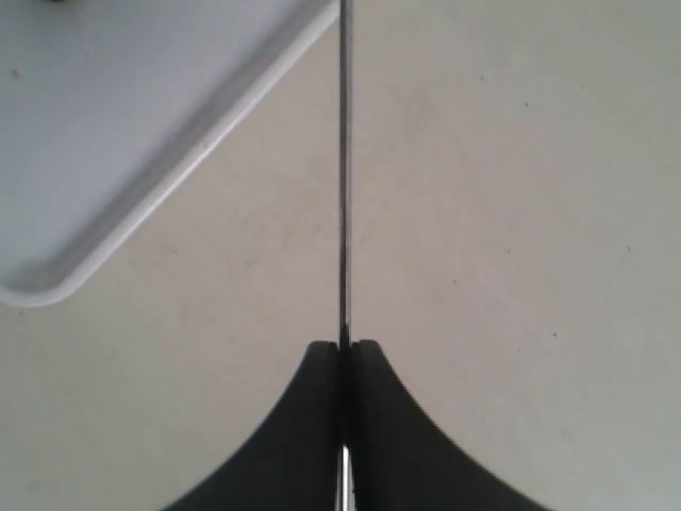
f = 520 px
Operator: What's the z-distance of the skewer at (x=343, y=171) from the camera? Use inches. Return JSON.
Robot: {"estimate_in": 9.5}
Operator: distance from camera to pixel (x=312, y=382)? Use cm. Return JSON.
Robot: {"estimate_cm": 9.5}
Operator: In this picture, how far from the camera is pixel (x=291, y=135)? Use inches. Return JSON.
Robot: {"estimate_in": 9.5}
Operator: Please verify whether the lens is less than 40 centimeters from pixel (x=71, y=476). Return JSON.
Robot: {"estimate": true}
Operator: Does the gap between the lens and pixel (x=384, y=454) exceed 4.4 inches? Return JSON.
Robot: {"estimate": false}
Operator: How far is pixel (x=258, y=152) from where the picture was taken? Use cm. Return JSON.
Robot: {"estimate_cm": 24.1}
